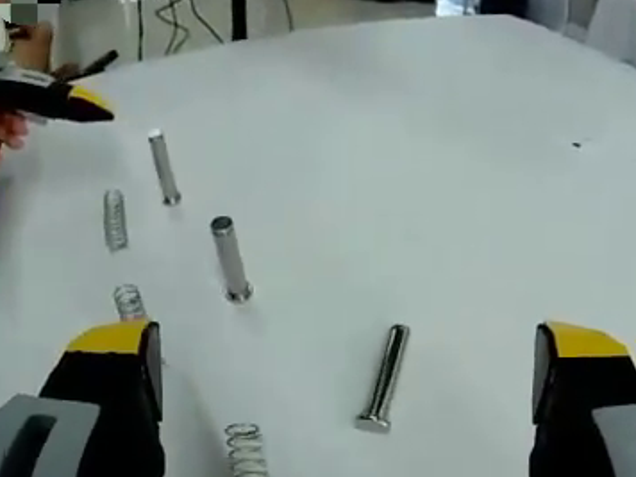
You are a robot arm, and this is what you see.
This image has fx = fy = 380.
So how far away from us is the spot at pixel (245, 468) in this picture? It's 149 millimeters away.
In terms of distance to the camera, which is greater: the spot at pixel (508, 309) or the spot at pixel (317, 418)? I'd go with the spot at pixel (508, 309).
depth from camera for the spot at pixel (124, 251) The camera is 241 millimeters from the spot at pixel (124, 251).
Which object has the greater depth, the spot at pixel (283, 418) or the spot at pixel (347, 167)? The spot at pixel (347, 167).
